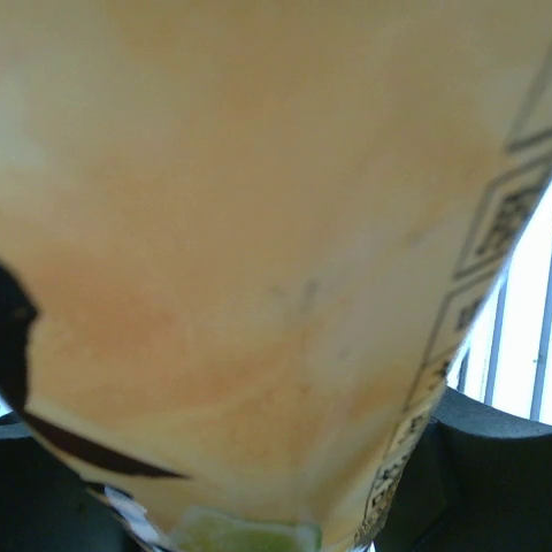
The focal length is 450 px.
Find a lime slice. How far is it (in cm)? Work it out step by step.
Pixel: (202, 529)
Opposite edges: (174, 529), (319, 529)
Span in pixels = 319 - 174 = 145 px
Real span ≈ 2.5 cm
Depth = focal length * real span / span in pixels = 450 * 2.5 / 145 = 7.8 cm
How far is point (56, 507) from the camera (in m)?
0.07
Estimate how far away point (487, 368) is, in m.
0.29
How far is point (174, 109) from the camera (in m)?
0.04
